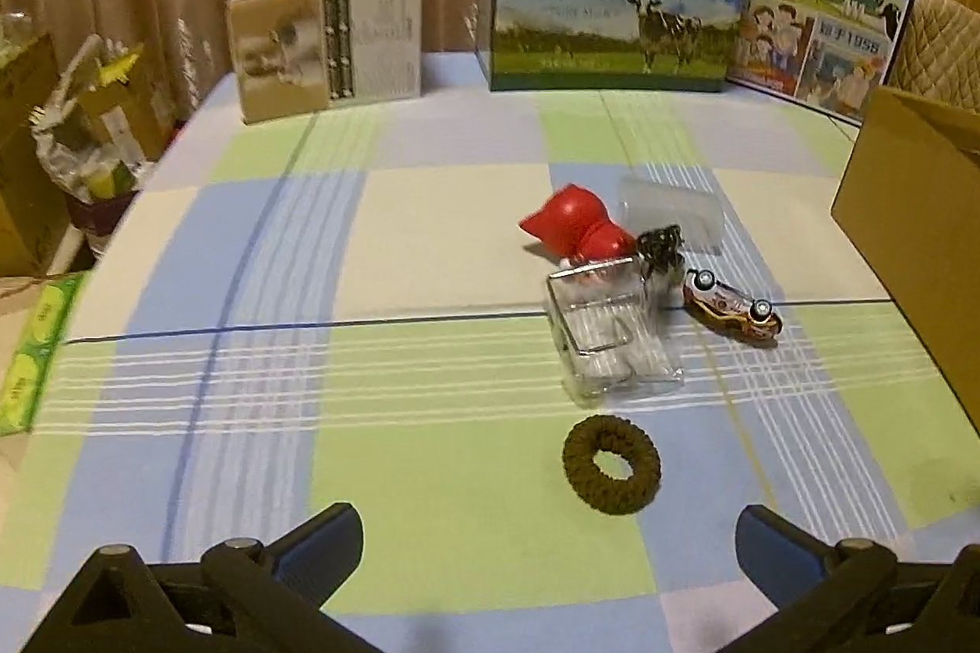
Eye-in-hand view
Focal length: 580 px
the brown scrunchie grip opening	4 centimeters
